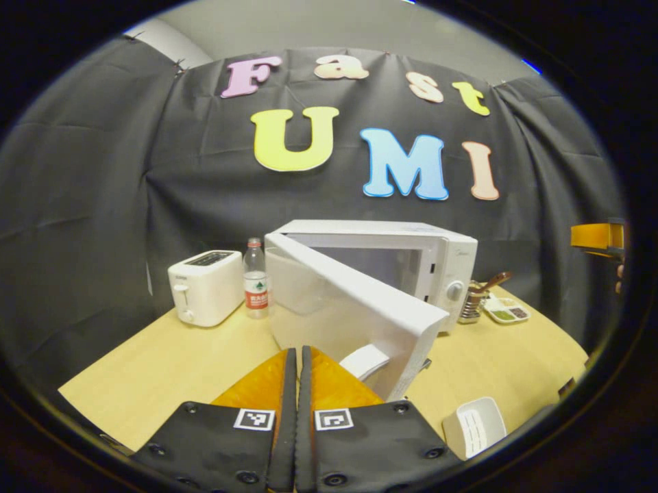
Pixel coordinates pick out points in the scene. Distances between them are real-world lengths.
What distance is there between pixel (221, 296) and pixel (208, 396)? Reply in plain English.
Answer: Straight line: 32.0 cm.
How far is pixel (240, 236) from where the picture was taken? Reply in plain English.
Answer: Depth: 79.8 cm.
Need depth of pixel (393, 158) from the camera. Reply in plain English.
Answer: Roughly 76.4 cm.
How much distance separates the camera from pixel (168, 213)? Reply in plain English.
Answer: About 75.1 cm from the camera.
how far away is pixel (414, 274) from the camera in this shot
Reply in plain English.
Answer: It's 45.7 cm away.
What depth would a depth sensor at the camera report for pixel (221, 296)? Reply in plain English.
Answer: The camera is 52.1 cm from pixel (221, 296).
checking depth order, pixel (197, 305) or pixel (208, 396) nearer the camera? Reply in plain English.
Answer: Pixel (208, 396), by the look of it.
